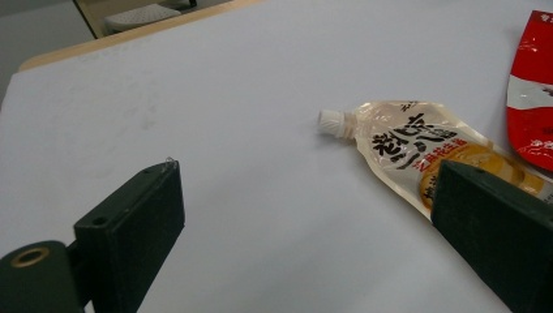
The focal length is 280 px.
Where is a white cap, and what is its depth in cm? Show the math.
Pixel: (330, 118)
Endpoints: (318, 122), (343, 124)
Apparent size = √((343 − 318)² + (124 − 122)²) = 25 px
Real size ≈ 1.8 cm
Distance from the camera = focal length × real size / apparent size = 280 × 1.8 / 25 = 20.2 cm
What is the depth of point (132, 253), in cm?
6.7
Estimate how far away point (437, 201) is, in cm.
9.0
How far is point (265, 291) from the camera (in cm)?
15.2
